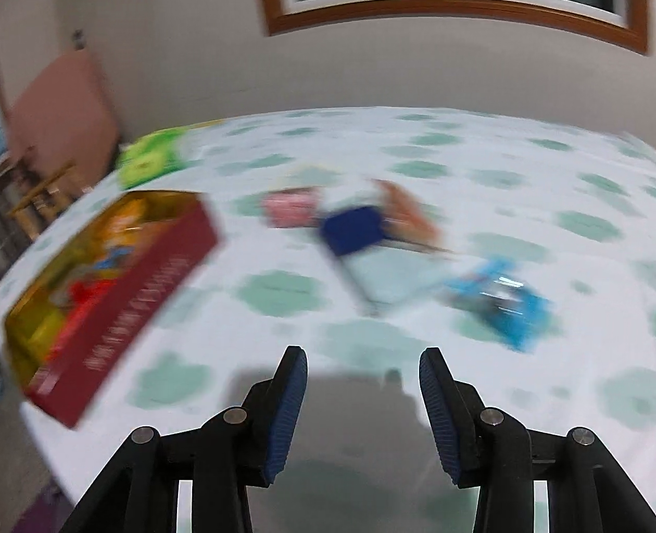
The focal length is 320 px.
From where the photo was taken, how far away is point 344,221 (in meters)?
0.262

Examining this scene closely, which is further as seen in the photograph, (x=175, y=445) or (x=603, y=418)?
(x=603, y=418)

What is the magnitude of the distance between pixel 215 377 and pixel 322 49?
1.329 meters

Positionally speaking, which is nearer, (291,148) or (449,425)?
(449,425)

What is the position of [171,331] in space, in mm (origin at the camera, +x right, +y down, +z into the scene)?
(-124, 50, 228)

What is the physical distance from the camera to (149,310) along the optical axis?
0.235m

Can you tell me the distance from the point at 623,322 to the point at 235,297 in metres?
0.294

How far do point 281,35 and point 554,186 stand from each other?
132.1 centimetres

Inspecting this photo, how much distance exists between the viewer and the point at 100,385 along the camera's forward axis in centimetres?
19.1

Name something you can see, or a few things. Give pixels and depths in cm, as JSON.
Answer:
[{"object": "crinkly blue foil packet", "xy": [503, 304], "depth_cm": 16.6}]

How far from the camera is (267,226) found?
311mm

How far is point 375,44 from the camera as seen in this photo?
101.1 centimetres

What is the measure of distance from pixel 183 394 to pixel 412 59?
1251 millimetres

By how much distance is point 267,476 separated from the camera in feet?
0.207

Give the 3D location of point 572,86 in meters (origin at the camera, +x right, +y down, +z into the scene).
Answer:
(0.856, -0.665, 0.762)

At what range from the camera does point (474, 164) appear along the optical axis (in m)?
0.342

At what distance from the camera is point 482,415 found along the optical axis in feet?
0.241

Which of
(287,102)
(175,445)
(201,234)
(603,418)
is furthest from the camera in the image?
(287,102)
